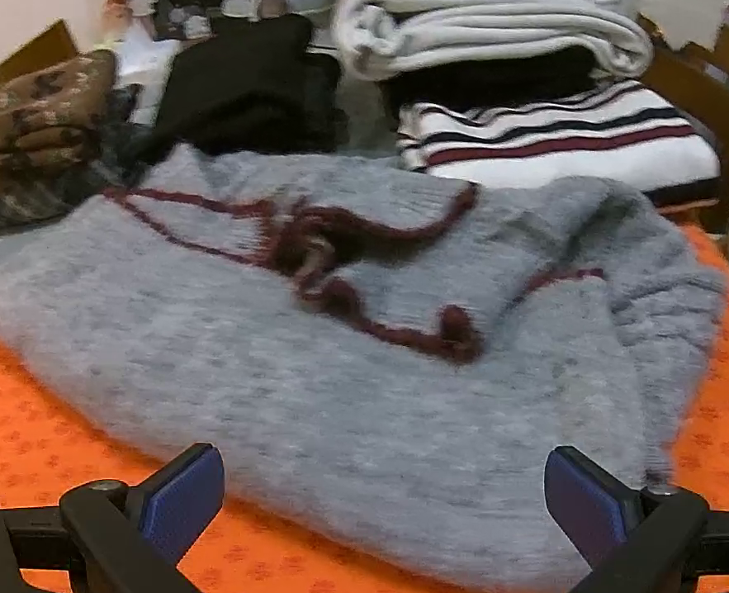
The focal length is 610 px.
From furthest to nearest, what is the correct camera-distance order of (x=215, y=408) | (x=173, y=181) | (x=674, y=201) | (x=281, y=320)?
(x=173, y=181), (x=674, y=201), (x=281, y=320), (x=215, y=408)

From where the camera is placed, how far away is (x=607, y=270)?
36.1 centimetres

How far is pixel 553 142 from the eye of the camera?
1.454ft

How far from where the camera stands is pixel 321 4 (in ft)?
3.53

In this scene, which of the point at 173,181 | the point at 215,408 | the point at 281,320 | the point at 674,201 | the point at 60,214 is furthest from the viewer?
the point at 60,214

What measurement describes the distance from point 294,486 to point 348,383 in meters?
0.06

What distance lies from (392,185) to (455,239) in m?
0.07

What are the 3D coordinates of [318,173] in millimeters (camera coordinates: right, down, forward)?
(-32, -85, 419)

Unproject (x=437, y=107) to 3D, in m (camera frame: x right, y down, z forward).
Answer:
(0.062, -0.164, 0.514)

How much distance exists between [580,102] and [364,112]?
0.891 ft

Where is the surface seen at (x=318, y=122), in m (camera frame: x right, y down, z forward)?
(-0.048, -0.178, 0.611)

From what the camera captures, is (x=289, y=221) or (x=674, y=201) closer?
(x=289, y=221)

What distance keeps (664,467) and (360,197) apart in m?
0.25

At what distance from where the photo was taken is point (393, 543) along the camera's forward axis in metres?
0.27

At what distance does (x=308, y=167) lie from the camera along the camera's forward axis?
48.6 cm

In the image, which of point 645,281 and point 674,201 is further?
point 674,201

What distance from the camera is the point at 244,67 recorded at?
0.58 m

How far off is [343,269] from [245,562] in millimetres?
180

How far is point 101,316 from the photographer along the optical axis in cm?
38.7

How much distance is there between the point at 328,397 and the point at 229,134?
1.152ft

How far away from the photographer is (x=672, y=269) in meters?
0.35

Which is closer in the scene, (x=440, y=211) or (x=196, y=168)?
(x=440, y=211)

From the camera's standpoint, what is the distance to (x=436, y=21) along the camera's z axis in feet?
1.75
